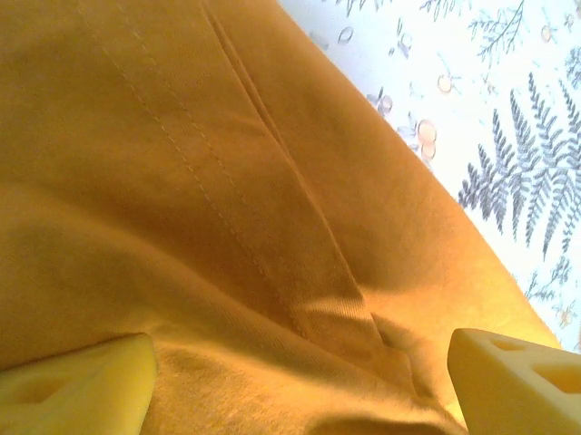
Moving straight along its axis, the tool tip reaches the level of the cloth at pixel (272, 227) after 17mm.
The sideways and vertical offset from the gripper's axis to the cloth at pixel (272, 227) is 8mm to the left and 27mm up.
